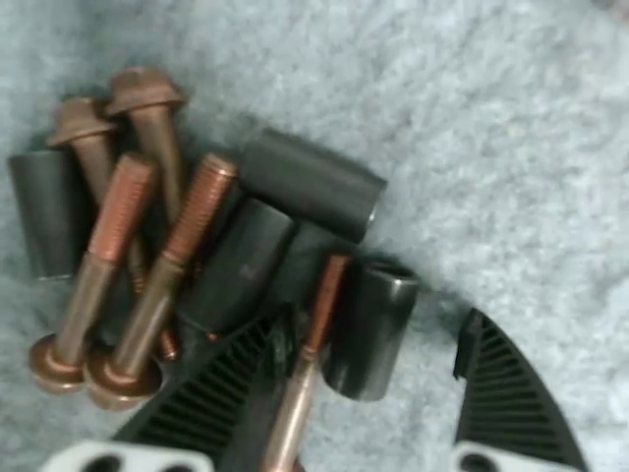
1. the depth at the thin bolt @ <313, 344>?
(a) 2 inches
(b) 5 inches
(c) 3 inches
b
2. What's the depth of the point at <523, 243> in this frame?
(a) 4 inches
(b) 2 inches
a
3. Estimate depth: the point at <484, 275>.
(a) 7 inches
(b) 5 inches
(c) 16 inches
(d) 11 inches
b
